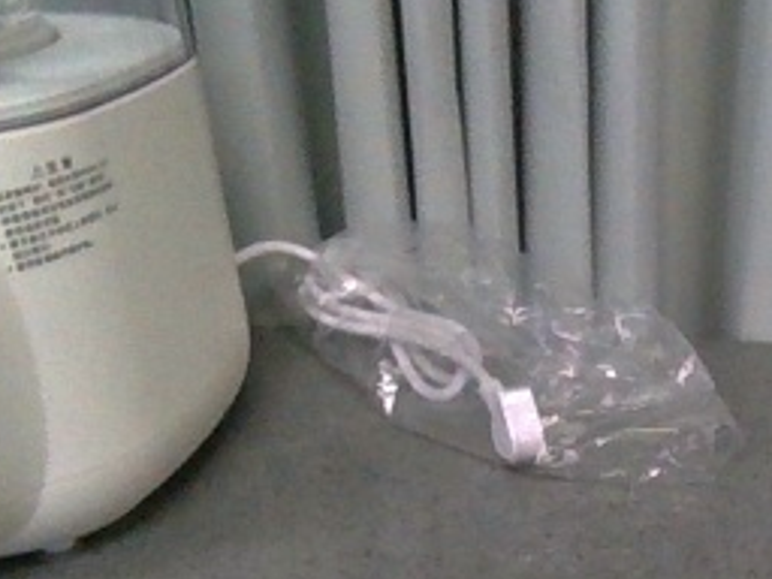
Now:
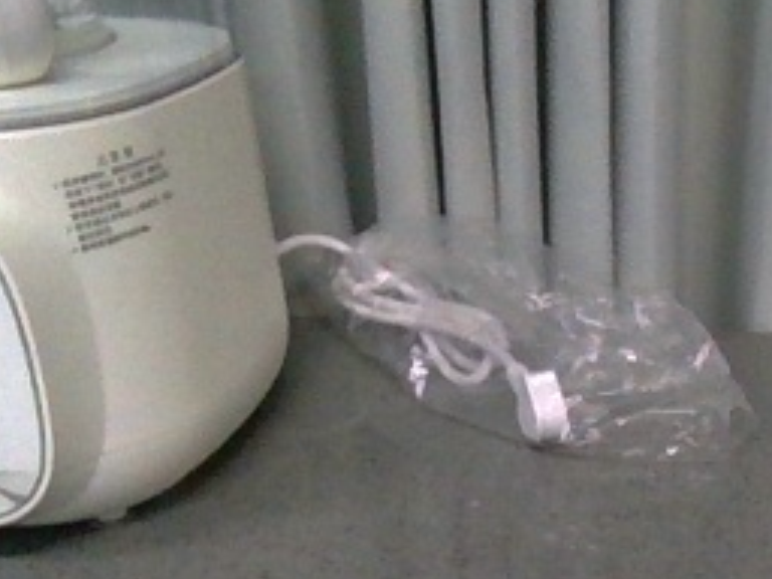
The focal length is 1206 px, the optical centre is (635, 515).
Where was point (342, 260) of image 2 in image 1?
[308, 268]
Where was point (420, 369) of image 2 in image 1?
[389, 384]
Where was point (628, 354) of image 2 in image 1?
[607, 369]
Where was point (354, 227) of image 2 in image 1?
[320, 232]
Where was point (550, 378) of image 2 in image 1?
[526, 395]
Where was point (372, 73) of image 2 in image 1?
[338, 73]
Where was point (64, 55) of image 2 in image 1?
out of view
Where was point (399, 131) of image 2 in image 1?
[367, 133]
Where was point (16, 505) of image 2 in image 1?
out of view
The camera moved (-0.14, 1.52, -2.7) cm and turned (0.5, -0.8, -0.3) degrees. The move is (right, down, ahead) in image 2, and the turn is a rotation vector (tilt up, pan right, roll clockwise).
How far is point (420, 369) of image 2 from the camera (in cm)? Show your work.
Match in image 1: (389, 384)
Lens distortion: small
Corrected for the turn = (389, 384) rotated by (-0.5, 0.8, 0.3) degrees = (407, 394)
Parallax in y = 394 − 369 = 25 px
Pixels from centre = 394 − 515 = -121 px
Depth = (focal length × move down − pixels from centre × move ahead) ÷ parallax = (1206 × 1.52 − (-121) × (-2.7)) ÷ 25 = (1833.12 − 326.7) ÷ 25 = 1506.42 ÷ 25 = 60.3 cm
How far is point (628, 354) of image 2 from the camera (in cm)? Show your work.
Match in image 1: (607, 369)
Lens distortion: small
Corrected for the turn = (607, 369) rotated by (-0.5, 0.8, 0.3) degrees = (625, 380)
Parallax in y = 380 − 354 = 26 px
Pixels from centre = 380 − 515 = -135 px
Depth = (focal length × move down − pixels from centre × move ahead) ÷ parallax = (1206 × 1.52 − (-135) × (-2.7)) ÷ 26 = (1833.12 − 364.5) ÷ 26 = 1468.62 ÷ 26 = 56.5 cm
